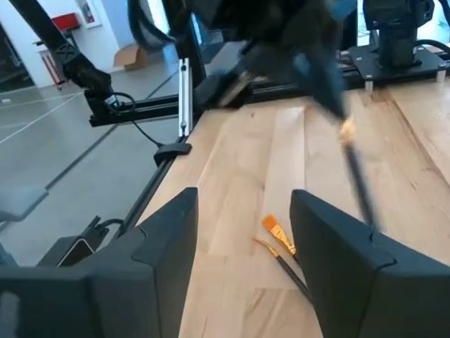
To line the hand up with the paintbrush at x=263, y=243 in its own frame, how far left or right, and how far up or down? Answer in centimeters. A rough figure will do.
3cm to the right and 11cm down
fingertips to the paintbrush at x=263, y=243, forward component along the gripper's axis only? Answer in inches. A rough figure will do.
6in
